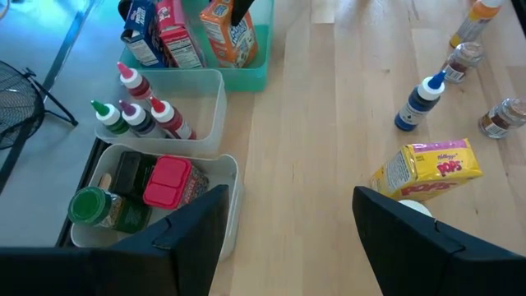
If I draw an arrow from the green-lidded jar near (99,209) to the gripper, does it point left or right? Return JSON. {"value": "right"}
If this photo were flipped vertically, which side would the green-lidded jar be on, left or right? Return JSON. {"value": "left"}
